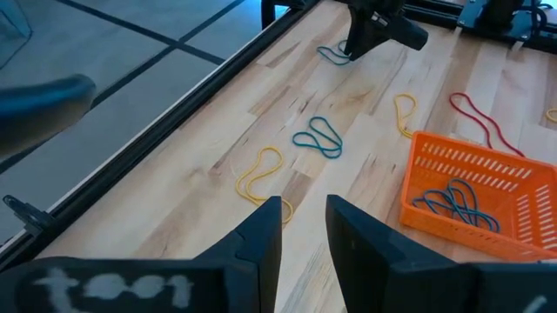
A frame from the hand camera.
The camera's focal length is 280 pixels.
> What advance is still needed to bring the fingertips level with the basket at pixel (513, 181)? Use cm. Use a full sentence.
Only counting the approach direction, the basket at pixel (513, 181) is forward of the fingertip plane by 21.0 cm.
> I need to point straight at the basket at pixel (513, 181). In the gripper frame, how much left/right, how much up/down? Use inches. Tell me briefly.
Go 10.6 in to the right and 3.3 in down.
